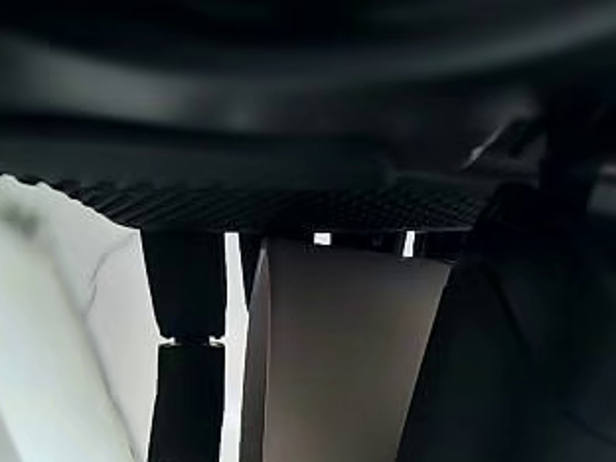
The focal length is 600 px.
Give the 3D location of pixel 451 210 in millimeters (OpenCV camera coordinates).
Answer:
(23, -3, 98)

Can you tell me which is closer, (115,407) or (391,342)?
(391,342)

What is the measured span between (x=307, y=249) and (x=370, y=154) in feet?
0.169

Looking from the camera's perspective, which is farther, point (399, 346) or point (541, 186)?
point (399, 346)

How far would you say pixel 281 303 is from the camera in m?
0.103

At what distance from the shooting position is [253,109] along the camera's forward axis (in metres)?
0.060

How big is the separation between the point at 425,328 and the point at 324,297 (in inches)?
0.73

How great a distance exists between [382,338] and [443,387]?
1.31 inches

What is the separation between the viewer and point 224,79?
2.28 inches

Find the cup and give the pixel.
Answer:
(322, 435)

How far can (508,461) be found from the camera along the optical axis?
58mm

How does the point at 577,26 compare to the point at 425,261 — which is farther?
the point at 425,261

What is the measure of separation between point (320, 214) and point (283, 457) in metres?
0.040

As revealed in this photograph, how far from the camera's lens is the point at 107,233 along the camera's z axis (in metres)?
0.916

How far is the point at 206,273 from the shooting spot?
0.485 feet

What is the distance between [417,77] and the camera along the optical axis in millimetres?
56

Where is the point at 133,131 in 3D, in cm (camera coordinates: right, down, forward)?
(-1.8, -1.0, 6.4)

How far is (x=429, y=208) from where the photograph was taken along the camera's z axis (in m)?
0.097
